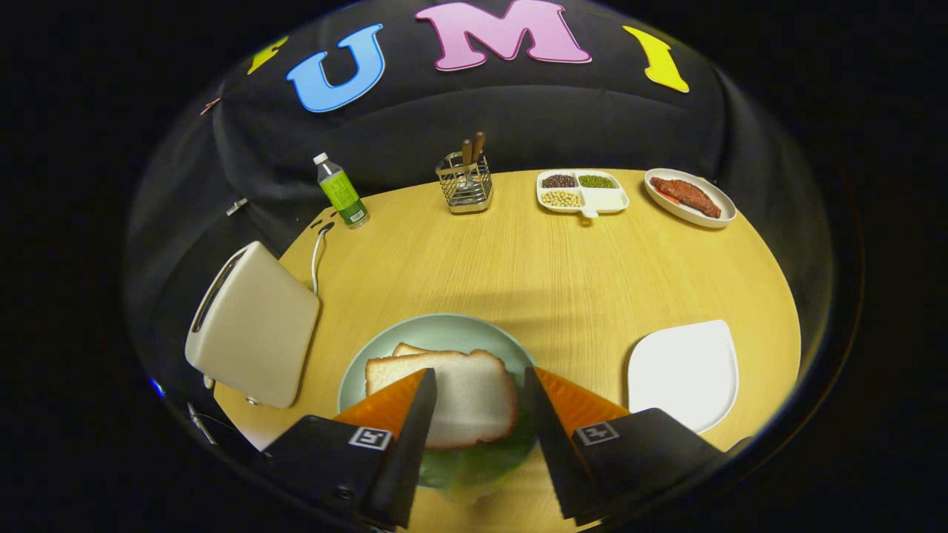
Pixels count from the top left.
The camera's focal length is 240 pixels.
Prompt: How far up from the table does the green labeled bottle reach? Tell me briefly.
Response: It stands 0.205 metres high.

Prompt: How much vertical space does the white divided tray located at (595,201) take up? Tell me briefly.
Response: Its top is 0.021 metres up.

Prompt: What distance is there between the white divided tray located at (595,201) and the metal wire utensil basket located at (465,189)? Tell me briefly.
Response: It's about 0.232 metres.

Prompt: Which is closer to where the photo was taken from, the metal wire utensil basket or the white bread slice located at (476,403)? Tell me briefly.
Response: The closer one is the white bread slice.

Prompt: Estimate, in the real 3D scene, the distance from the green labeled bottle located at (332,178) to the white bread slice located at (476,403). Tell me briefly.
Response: Straight line: 0.533 metres.

